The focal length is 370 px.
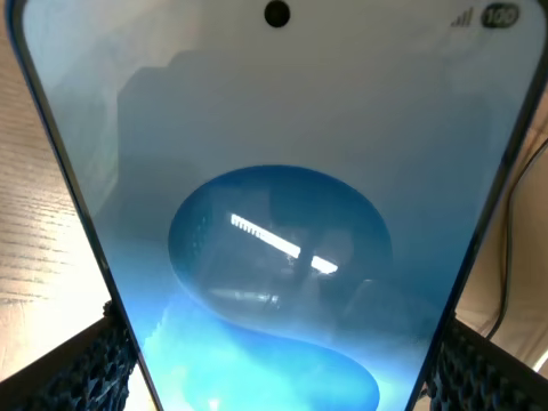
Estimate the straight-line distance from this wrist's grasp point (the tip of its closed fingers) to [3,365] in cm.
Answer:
24.9

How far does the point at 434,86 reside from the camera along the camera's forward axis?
2.49 inches

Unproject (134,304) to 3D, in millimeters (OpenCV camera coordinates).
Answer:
(-32, 22, 85)

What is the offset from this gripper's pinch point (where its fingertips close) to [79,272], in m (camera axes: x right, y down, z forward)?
(-0.126, 0.009, 0.145)

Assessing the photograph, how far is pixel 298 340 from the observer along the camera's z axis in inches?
3.41

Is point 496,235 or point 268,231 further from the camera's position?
point 496,235

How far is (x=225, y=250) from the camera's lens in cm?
8.0

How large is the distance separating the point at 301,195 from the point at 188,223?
0.079ft

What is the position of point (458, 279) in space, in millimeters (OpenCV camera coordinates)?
(41, 16, 81)

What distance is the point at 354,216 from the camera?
76 millimetres

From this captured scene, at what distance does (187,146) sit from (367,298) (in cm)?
5.1

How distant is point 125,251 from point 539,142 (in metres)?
0.347

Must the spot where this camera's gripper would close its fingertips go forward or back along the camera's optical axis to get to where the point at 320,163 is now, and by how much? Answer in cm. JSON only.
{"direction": "back", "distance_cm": 2.4}

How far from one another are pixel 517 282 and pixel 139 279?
0.397 m

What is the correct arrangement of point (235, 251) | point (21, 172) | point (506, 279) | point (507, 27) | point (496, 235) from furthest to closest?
point (506, 279) > point (496, 235) > point (21, 172) > point (235, 251) > point (507, 27)

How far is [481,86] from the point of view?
63 millimetres

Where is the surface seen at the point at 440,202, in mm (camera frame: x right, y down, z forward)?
(33, -1, 73)

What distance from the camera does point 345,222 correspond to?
0.077m

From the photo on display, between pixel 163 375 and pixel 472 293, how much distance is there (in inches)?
13.43

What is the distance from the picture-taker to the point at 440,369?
9.3cm

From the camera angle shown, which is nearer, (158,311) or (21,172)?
(158,311)

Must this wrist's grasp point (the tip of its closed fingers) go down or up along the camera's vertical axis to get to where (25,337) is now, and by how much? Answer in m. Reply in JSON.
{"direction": "down", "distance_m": 0.053}

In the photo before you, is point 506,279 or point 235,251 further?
point 506,279

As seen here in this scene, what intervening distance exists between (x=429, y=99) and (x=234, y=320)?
0.061m

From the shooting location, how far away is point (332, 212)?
0.076 metres

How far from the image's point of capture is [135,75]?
65 millimetres

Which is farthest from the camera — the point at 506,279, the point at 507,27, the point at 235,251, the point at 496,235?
the point at 506,279
